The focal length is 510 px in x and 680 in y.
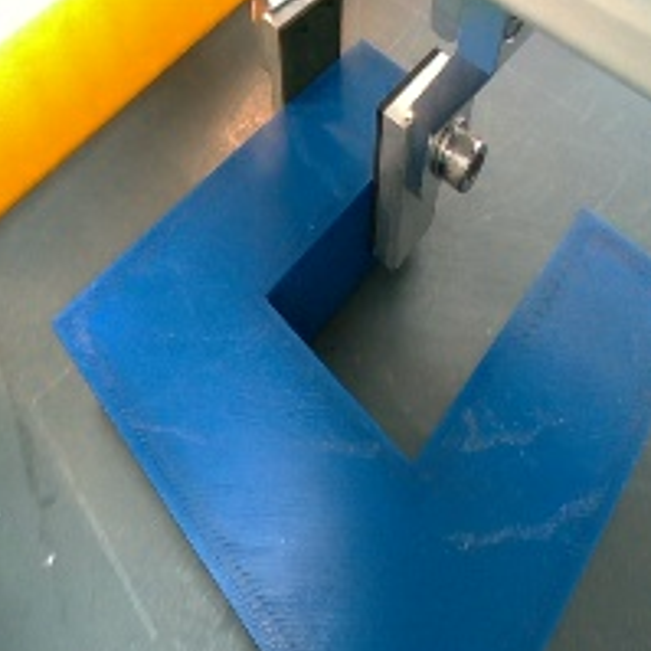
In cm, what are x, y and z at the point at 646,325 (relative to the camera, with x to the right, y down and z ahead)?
(7.6, 0.0, 12.0)

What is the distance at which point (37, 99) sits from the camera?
0.480 feet

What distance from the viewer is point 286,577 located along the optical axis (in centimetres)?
10.1

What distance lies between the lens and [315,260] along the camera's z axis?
138 mm

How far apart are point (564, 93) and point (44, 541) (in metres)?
0.19

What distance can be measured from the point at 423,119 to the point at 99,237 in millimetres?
99

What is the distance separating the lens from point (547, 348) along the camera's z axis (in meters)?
0.12

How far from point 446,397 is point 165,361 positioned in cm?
7.2

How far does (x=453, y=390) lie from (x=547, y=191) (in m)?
0.07

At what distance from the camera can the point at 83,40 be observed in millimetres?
149

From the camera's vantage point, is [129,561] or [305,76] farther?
[305,76]

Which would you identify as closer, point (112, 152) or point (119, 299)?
point (119, 299)

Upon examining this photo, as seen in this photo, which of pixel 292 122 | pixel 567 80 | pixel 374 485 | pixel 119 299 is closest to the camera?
pixel 374 485

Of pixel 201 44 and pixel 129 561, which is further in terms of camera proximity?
pixel 201 44

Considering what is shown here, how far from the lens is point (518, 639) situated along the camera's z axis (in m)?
0.10

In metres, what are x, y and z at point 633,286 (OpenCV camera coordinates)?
(0.075, -0.007, 0.124)

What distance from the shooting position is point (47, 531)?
0.399 feet

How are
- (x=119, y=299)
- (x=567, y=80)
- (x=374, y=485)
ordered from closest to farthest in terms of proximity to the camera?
1. (x=374, y=485)
2. (x=119, y=299)
3. (x=567, y=80)

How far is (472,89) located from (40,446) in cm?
12.8

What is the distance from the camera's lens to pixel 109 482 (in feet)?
0.41

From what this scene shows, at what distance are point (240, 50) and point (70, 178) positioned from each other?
0.07 metres

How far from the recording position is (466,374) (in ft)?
0.46

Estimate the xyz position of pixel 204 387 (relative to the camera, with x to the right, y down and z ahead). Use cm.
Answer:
(-2.8, 1.1, 11.8)
